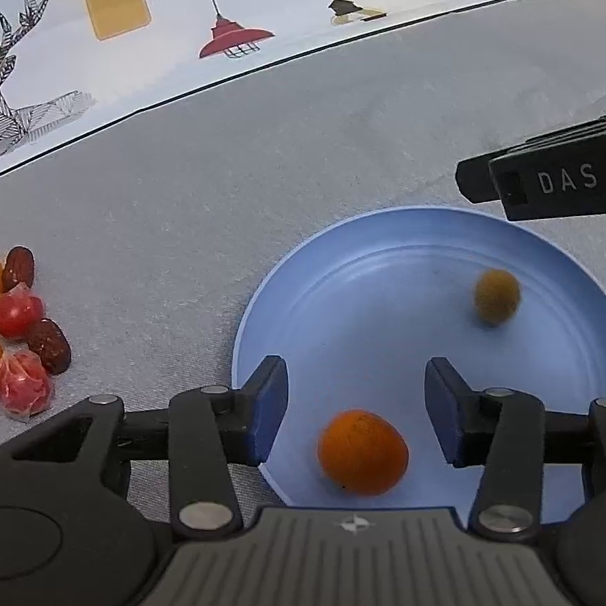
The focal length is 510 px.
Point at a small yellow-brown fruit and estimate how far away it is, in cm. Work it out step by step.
Pixel: (497, 293)
Opposite edges: (497, 269), (497, 325)
Apparent span = 325 - 269 = 56 px
Physical span: about 3.0 cm
Distance from the camera = focal length * physical span / apparent span = 510 * 3.0 / 56 = 27.3 cm
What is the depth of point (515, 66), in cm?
46.1
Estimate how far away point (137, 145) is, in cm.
36.5
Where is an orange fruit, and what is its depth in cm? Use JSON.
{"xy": [360, 450], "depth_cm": 19.0}
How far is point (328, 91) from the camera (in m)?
0.42
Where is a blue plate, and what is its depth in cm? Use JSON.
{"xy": [375, 296], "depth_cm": 27.5}
